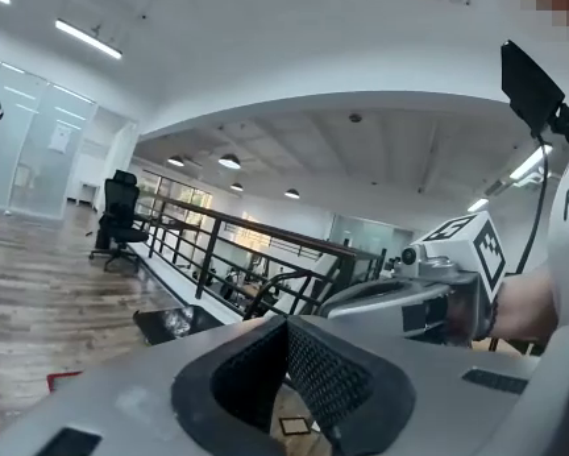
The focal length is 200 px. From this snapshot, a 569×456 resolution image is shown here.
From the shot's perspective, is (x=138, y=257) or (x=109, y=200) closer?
(x=109, y=200)

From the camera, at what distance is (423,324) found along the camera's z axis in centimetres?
14.1

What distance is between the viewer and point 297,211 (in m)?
5.688

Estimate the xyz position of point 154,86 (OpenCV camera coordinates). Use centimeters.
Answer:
(-285.2, -307.5, 329.4)

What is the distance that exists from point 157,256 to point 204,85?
2.722 m

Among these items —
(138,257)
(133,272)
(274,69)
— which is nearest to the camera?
(274,69)

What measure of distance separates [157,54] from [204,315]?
4.438 metres

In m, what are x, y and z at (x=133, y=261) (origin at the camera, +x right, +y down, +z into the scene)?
(-1.988, 0.466, 2.255)

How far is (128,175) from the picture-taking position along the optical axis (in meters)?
2.210

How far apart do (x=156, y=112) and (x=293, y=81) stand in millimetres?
3484

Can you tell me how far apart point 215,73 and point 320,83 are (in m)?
2.065

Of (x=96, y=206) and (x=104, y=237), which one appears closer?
(x=104, y=237)

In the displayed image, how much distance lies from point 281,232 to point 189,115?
2444mm

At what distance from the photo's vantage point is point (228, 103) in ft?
6.850

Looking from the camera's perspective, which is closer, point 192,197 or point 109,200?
point 109,200

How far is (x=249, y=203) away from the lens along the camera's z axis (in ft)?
20.168

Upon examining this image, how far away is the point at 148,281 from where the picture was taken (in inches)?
79.29

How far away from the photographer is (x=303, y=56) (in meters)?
1.670

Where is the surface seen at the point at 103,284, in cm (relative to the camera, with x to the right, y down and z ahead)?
(-177.5, 57.5, 153.1)

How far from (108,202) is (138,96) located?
2.866m

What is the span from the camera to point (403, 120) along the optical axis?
2.962 meters

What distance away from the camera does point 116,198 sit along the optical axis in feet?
6.861

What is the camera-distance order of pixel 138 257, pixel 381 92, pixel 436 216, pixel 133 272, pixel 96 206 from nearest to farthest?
pixel 381 92 → pixel 133 272 → pixel 138 257 → pixel 96 206 → pixel 436 216
